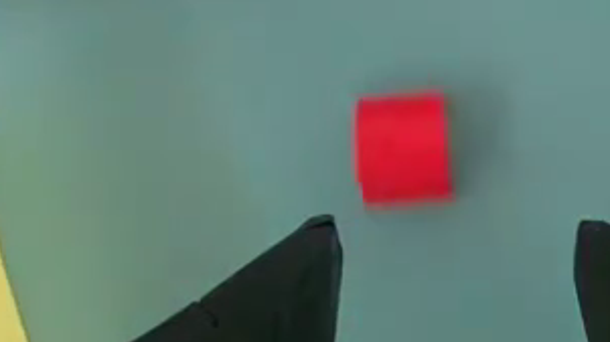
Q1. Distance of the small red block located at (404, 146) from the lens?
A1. 0.204 m

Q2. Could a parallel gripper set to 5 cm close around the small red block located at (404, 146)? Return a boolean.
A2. true

